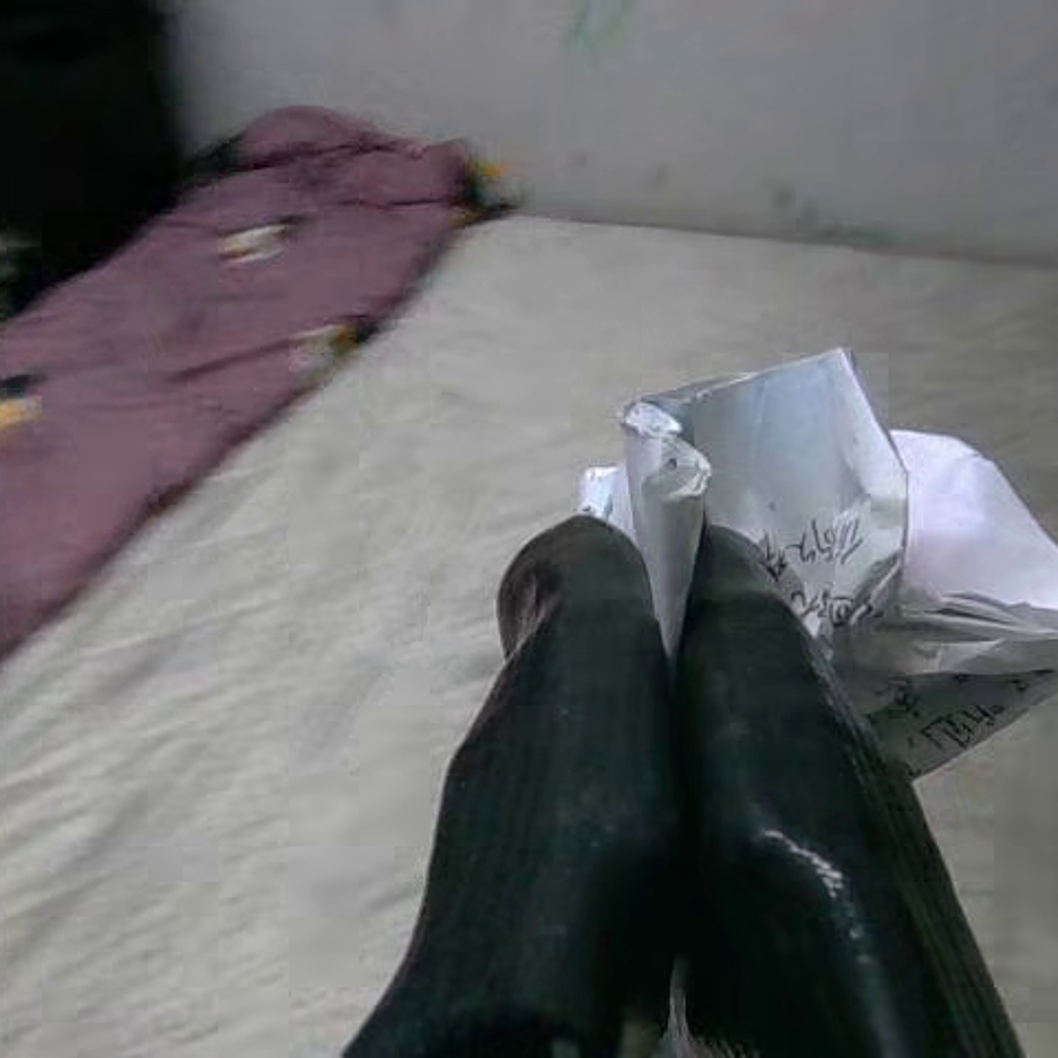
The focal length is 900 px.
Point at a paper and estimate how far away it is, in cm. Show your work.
Pixel: (951, 616)
Edge pixels: (630, 404), (1027, 709)
Apparent size = sqrt((1027 - 630)^2 + (709 - 404)^2) = 501 px
Real size: about 6.1 cm
Distance = focal length * real size / apparent size = 900 * 6.1 / 501 = 11.0 cm
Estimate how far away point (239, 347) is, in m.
0.93
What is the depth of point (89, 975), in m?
0.45
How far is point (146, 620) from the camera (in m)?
0.65
